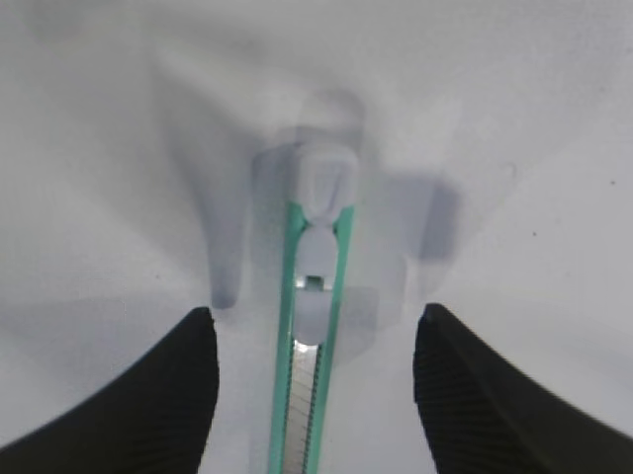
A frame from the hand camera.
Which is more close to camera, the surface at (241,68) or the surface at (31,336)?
surface at (241,68)

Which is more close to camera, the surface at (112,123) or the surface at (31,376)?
surface at (112,123)

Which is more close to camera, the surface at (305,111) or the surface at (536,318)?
surface at (305,111)

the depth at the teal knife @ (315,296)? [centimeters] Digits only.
11.6

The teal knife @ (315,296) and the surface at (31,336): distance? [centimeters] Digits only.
7.8

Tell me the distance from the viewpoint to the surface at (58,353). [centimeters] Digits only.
13.3

